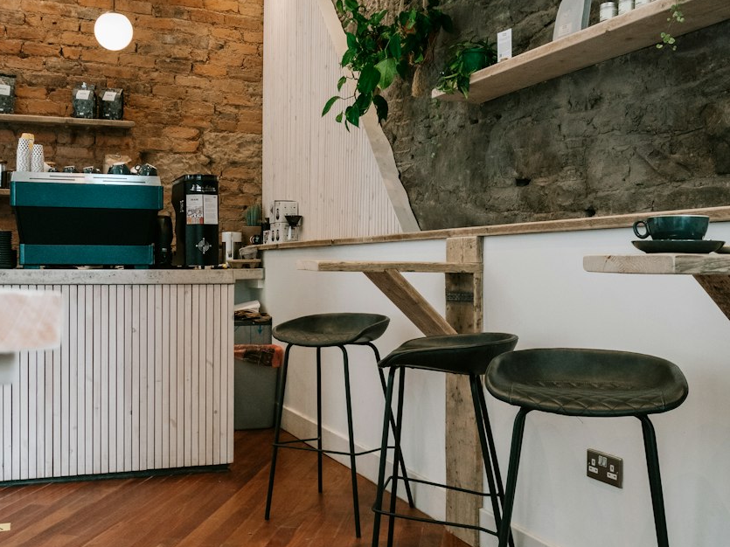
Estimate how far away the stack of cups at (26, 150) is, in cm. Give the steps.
Edges: (27, 132), (22, 172)
True size ≈ 19.9 cm
Size in pixels = √((27 - 22)² + (172 - 132)²) = 40 px
Focal length ≈ 790 px
Distance from the camera = focal length × true size / size in pixels = 790 × 19.9 / 40 = 393.0 cm
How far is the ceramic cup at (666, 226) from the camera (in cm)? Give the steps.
Edges: (632, 228), (707, 228)
True size ≈ 14.6 cm
Size in pixels = 707 - 632 = 75 px
Distance from the camera = focal length × true size / size in pixels = 790 × 14.6 / 75 = 153.8 cm
